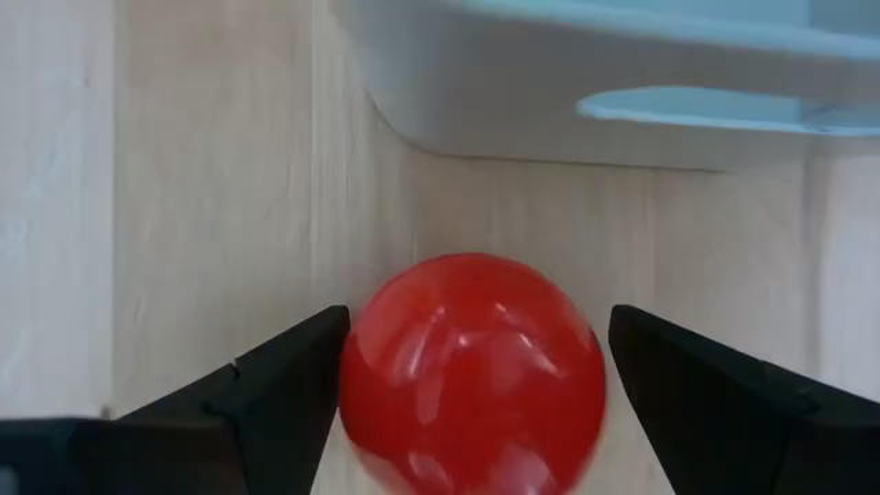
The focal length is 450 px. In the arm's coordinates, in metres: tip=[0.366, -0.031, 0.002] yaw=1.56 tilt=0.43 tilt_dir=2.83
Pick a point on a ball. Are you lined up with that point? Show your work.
Ball: at (472, 392)
Going straight down, the gripper lands at: (484, 329)
Offset right in the picture ≈ -0.009 m
Offset up in the picture ≈ -0.008 m
Picture right, in the arm's axes = (cos(yaw), sin(yaw)) = (cos(1.56), sin(1.56)) = (0.011, 1.000)
Picture up, in the arm's axes = (-sin(yaw), cos(yaw)) = (-1.000, 0.011)
Move = offset right × picture right + offset up × picture up = -0.009 × (0.011, 1.000) + (-0.008) × (-1.000, 0.011) = (0.008, -0.009) m
Goal = tip + move = (0.366, -0.031) + (0.008, -0.009) = (0.374, -0.040) m
Distance to move = √(0.008² + (-0.009)²) = 0.012 m
Lined up (within 0.02 m)? 0.012 < 0.02, so yes
